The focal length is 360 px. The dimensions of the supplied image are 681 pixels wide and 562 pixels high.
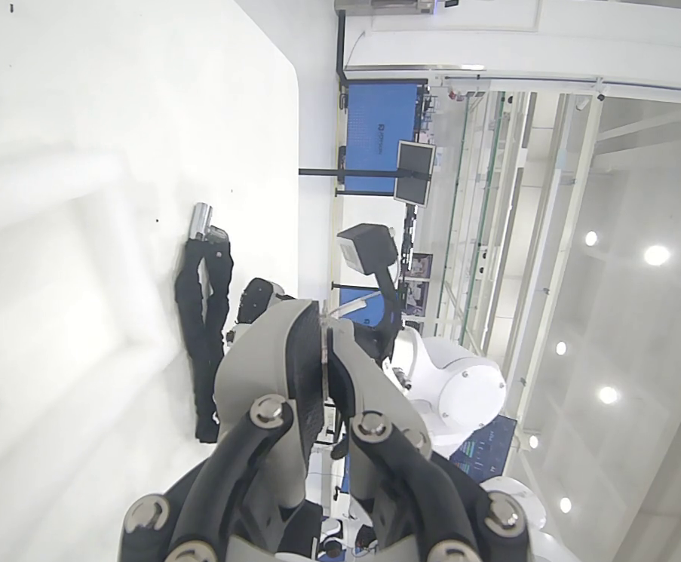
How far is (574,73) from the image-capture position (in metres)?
3.539

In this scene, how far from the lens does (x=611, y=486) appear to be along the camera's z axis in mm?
3879

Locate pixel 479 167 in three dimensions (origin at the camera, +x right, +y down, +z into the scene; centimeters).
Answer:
(186.5, -151.5, 511.7)

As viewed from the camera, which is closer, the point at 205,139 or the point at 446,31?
the point at 205,139

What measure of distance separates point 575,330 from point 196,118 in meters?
5.468

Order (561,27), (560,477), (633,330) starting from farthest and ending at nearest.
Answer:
(560,477)
(633,330)
(561,27)

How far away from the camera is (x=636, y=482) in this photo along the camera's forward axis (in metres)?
3.614

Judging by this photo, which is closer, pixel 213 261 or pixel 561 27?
pixel 213 261

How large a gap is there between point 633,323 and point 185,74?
5016 mm

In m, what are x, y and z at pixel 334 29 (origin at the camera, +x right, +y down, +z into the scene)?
(-0.069, -2.689, 4.086)

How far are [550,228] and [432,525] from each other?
566.5 cm

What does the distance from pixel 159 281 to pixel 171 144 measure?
13.3 centimetres

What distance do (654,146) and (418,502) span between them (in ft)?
17.787

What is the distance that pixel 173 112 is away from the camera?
353 mm

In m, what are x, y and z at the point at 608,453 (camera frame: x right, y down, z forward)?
(3.122, 1.979, 3.989)

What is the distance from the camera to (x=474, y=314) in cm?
585.8

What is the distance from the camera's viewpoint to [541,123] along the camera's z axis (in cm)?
493.5

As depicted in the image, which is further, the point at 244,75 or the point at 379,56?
the point at 379,56

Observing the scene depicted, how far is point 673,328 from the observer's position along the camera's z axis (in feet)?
11.721

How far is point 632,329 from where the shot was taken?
13.133 ft

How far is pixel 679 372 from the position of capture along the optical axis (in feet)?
11.285

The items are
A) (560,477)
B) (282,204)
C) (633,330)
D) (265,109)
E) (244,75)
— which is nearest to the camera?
(244,75)

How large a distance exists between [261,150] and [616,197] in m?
5.171
